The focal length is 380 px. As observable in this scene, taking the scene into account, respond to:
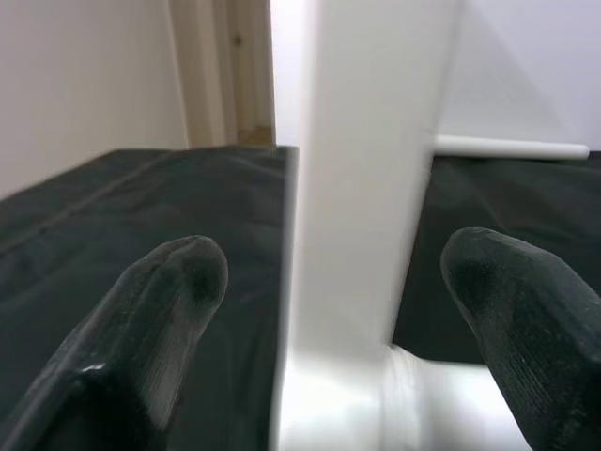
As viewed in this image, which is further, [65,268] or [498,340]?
[65,268]

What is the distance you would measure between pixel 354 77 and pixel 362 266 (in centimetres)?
5.4

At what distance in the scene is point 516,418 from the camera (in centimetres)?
7.1

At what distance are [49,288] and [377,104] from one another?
261mm

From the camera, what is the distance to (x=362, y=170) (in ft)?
0.324

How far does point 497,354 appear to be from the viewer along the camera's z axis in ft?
0.253

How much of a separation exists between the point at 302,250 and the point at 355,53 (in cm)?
5.5

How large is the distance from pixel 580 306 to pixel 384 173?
5.2 centimetres

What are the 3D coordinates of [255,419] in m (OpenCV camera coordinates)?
(-0.020, 0.080, 0.156)

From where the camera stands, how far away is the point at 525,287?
0.226 feet

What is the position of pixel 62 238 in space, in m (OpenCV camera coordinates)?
(-0.209, 0.012, 0.328)

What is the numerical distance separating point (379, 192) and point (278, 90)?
0.516 meters

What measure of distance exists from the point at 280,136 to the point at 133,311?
56.9 centimetres

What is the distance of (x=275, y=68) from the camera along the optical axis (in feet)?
1.840

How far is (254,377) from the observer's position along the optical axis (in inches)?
7.04

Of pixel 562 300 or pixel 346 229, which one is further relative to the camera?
pixel 346 229

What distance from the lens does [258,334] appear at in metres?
0.206

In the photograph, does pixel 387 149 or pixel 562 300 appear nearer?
pixel 562 300

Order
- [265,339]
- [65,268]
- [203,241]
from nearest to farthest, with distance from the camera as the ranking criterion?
[203,241]
[265,339]
[65,268]

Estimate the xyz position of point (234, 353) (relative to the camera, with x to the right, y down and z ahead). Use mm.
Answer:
(-35, 66, 194)

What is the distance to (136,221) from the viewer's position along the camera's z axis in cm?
36.1

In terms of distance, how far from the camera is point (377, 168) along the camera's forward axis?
98mm

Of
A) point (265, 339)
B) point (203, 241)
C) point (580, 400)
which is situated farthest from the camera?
point (265, 339)
